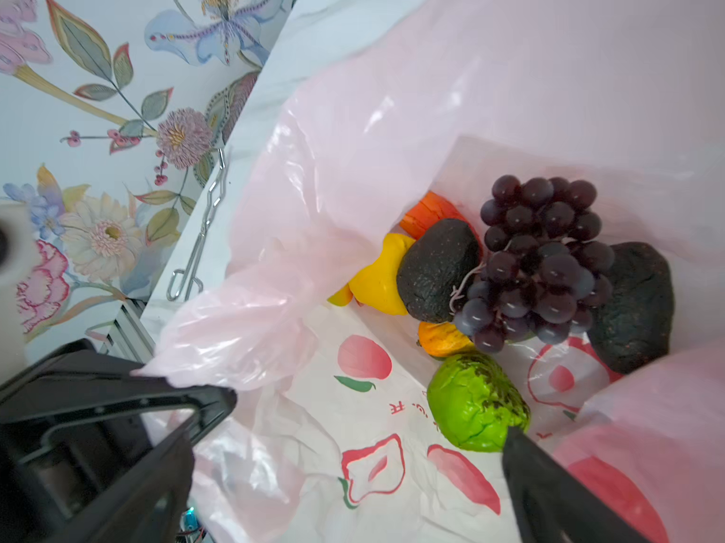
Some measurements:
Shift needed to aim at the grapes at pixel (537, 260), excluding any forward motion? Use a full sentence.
The end effector points straight at the grapes at pixel (537, 260) after shifting 11.3 cm right and 0.9 cm up.

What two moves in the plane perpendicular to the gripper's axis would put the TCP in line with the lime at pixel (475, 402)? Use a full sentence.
It's 9.2 cm right and 9.3 cm down in the gripper's frame.

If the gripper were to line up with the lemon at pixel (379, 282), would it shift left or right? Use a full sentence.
Relative to the end effector, the lemon at pixel (379, 282) falls on the right.

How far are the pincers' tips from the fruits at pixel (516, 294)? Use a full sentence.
The fruits at pixel (516, 294) are located 14.1 cm from the end effector's fingertips.

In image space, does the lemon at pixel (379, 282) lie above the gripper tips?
Yes.

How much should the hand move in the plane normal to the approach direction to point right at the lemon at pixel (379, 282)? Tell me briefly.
Move 2.6 cm right and 4.2 cm down.

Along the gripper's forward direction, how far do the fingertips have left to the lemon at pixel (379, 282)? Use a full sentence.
Depth-wise, along the approach, the lemon at pixel (379, 282) lies in front of the fingers by 18.1 cm.

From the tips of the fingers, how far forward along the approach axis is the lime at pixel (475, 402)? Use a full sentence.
In the pointing direction, the distance still to close between the jaws and the lime at pixel (475, 402) is 10.5 cm.

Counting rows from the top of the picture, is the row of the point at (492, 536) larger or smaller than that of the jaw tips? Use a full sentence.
The row number is larger for the point at (492, 536).

